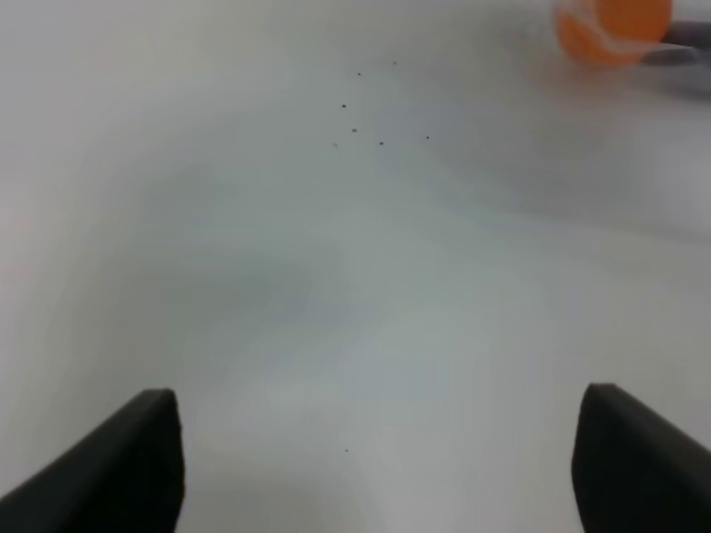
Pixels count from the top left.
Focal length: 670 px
1. what depth is the point at (651, 56) at
21.3 inches
2. Does the point at (387, 51) or the point at (247, 337) sit farther from the camera?
The point at (387, 51)
3. How far is the point at (518, 307) from me, looking through this camera?
16.5 inches
